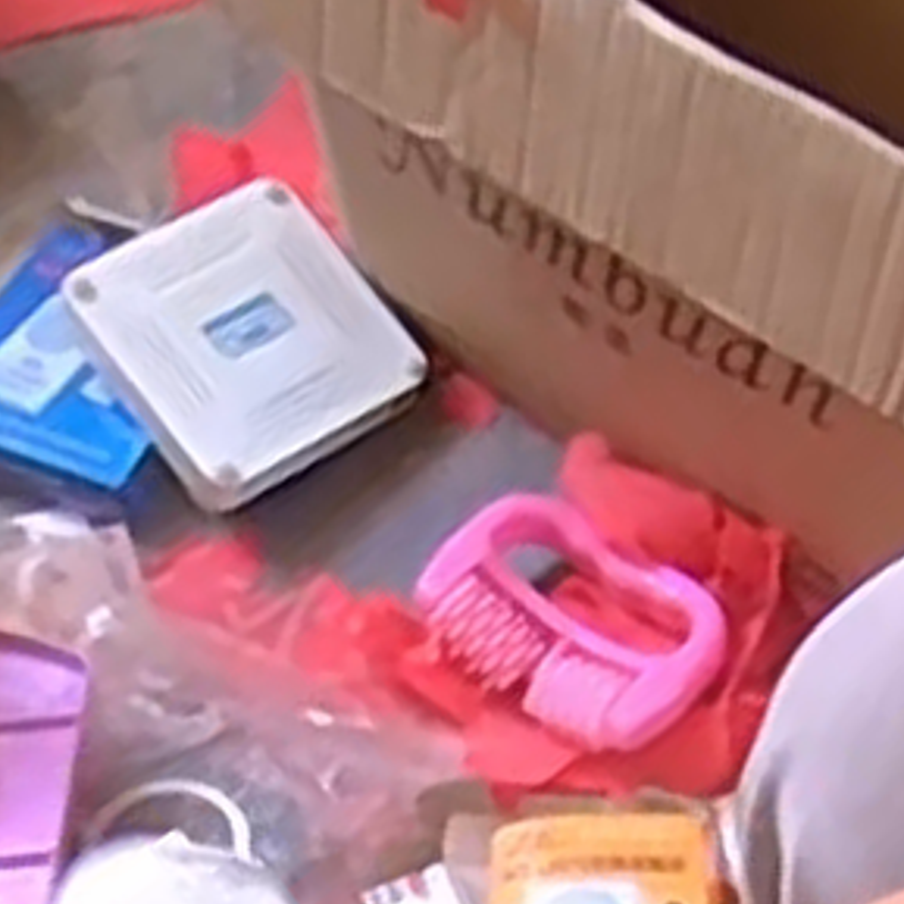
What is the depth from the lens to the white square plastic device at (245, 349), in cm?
98.1
